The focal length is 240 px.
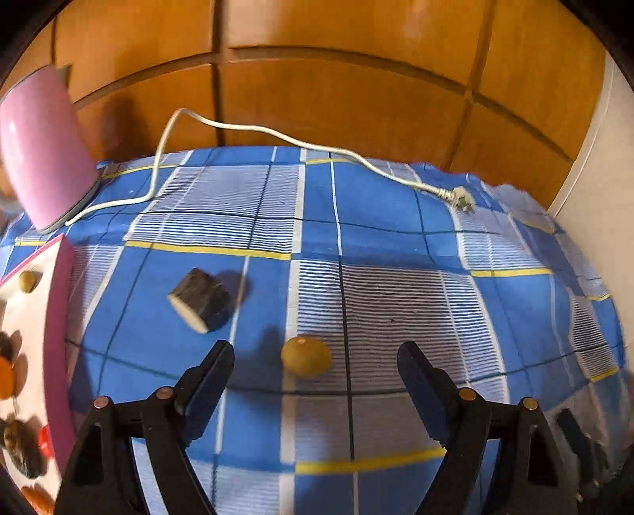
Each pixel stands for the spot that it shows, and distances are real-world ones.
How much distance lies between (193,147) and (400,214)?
0.332m

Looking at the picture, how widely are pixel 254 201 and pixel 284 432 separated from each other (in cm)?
20.9

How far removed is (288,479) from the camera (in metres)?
0.098

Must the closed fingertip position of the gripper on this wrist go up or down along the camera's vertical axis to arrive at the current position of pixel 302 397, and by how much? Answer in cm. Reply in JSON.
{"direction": "down", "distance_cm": 3.7}

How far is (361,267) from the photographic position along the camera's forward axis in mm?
199

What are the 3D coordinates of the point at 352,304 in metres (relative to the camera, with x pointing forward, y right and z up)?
(0.176, 0.027, -0.021)

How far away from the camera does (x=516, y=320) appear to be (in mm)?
180

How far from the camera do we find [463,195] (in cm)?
26.3

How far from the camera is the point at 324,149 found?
29.2cm

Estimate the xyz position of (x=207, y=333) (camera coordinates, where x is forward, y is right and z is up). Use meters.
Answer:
(0.148, -0.071, -0.039)

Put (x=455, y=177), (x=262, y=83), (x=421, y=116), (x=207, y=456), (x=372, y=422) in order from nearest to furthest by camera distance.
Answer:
1. (x=207, y=456)
2. (x=372, y=422)
3. (x=262, y=83)
4. (x=421, y=116)
5. (x=455, y=177)

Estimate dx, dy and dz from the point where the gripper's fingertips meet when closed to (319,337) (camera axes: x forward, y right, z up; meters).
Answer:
(0.027, 0.003, -0.006)

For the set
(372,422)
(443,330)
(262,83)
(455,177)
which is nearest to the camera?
(372,422)

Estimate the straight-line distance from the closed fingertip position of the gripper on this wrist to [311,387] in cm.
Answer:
3.3

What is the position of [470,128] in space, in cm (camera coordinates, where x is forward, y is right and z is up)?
(29.2, 26.1, 24.7)

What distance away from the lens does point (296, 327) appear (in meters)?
0.160

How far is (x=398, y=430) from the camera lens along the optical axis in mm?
121

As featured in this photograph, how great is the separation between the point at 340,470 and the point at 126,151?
20.61 inches

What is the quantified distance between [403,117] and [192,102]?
0.322m

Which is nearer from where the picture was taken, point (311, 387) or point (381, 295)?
point (311, 387)

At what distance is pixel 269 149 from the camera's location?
0.986 ft

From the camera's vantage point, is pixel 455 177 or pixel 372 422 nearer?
pixel 372 422

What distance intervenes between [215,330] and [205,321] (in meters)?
0.020

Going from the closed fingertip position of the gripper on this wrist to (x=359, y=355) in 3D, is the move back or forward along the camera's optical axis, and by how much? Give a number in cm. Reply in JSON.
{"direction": "forward", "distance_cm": 2.1}

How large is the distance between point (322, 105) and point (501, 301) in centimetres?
33.9

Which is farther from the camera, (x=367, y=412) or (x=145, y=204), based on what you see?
(x=145, y=204)

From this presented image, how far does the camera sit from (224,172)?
26.9cm
